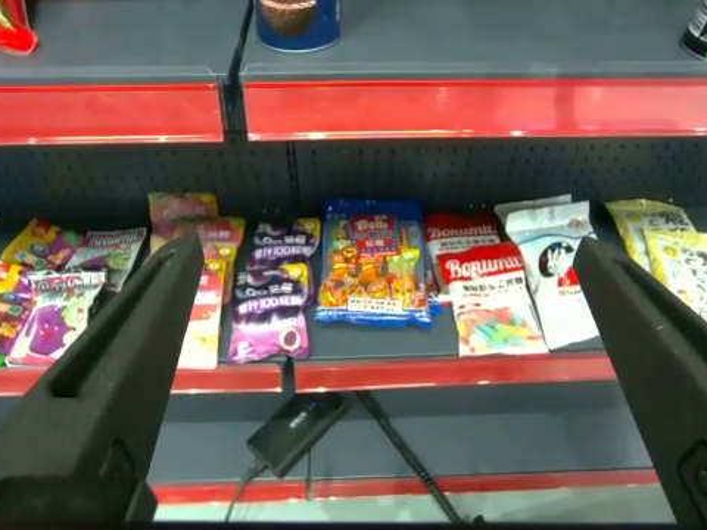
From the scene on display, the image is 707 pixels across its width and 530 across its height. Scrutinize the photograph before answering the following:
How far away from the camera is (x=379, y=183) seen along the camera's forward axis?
80.3 centimetres

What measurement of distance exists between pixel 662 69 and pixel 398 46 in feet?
0.636

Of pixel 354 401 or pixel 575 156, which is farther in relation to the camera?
pixel 354 401

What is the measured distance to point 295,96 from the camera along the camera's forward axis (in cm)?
34.6

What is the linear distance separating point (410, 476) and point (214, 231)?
1.971 ft

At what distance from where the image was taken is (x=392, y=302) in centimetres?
67.3

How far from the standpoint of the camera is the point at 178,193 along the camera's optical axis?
803 millimetres

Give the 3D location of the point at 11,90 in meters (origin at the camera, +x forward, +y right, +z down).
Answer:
(0.349, -0.248, -0.127)

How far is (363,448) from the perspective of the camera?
0.970m

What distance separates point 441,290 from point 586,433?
0.532 meters

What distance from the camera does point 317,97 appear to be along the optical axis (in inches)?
13.64

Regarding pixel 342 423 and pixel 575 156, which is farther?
pixel 342 423

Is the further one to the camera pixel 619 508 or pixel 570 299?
pixel 619 508

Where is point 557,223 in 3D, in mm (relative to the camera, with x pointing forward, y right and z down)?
(750, 319, -65)

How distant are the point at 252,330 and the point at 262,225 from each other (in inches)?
7.47

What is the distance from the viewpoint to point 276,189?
80.3cm

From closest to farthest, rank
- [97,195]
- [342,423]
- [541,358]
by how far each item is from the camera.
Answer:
1. [541,358]
2. [97,195]
3. [342,423]

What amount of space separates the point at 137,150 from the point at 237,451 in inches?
23.09

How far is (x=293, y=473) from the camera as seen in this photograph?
0.947 metres

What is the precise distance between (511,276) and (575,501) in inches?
23.15

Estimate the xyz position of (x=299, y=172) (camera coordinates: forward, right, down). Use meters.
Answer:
(0.784, -0.087, -0.148)

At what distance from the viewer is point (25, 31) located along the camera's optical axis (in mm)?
379

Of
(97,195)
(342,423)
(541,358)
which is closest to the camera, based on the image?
(541,358)
